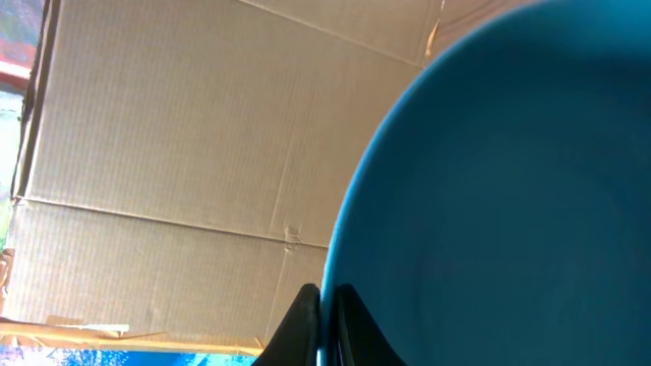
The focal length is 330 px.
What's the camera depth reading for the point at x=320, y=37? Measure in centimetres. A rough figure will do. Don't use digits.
fifty-seven centimetres

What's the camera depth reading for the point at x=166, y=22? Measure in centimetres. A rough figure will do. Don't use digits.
forty-nine centimetres

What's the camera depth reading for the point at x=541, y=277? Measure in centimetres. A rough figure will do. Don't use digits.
fifteen centimetres

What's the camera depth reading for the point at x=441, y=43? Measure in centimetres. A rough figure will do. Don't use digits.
sixty-one centimetres

